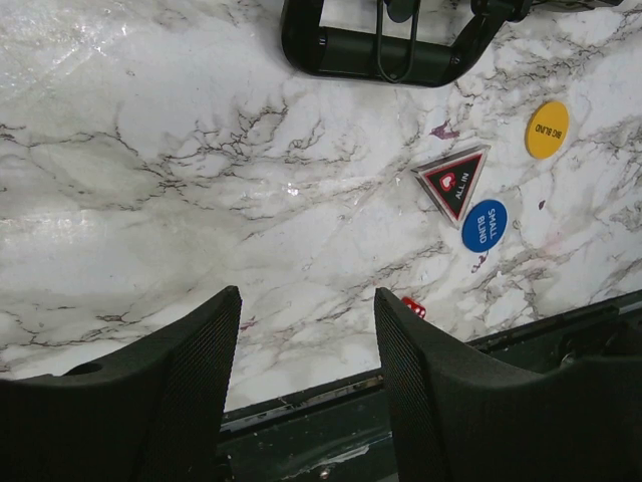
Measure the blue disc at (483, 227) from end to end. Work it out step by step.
Real size ≈ 4.8 cm
Edges: (472, 250), (497, 201)
Size in pixels = √((497 - 472)² + (250 - 201)²) = 55 px
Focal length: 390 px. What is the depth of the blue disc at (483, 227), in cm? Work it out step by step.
Depth = focal length · real size / size in pixels = 390 · 4.8 / 55 = 34.0 cm
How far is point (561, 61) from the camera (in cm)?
31.8
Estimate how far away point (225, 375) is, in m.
0.128
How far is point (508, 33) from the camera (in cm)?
28.7
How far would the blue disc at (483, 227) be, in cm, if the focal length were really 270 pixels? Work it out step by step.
Depth = focal length · real size / size in pixels = 270 · 4.8 / 55 = 23.6 cm
